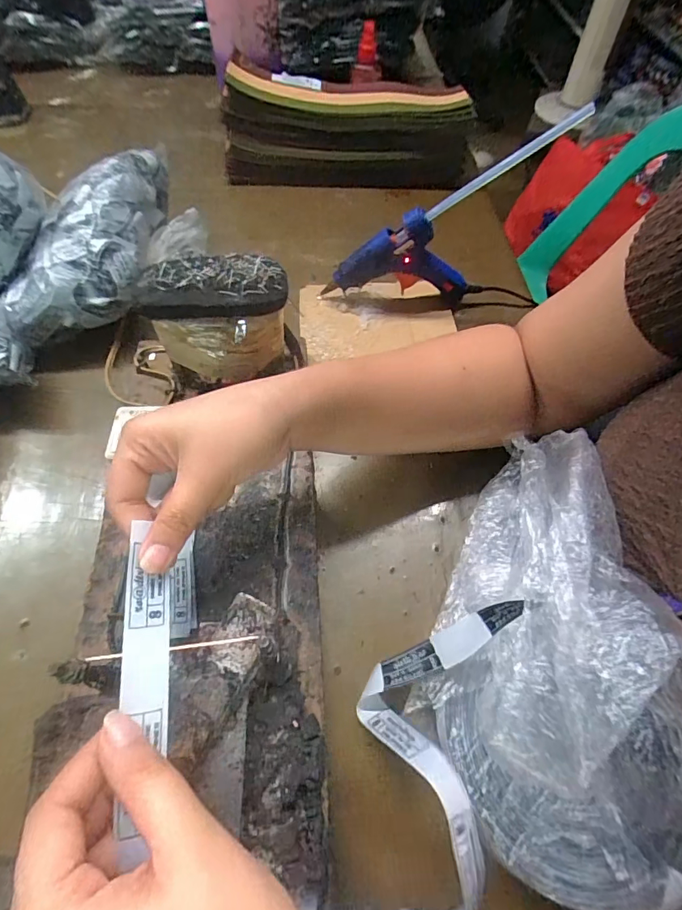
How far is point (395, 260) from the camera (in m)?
0.419
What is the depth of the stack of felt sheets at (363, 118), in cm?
55.2
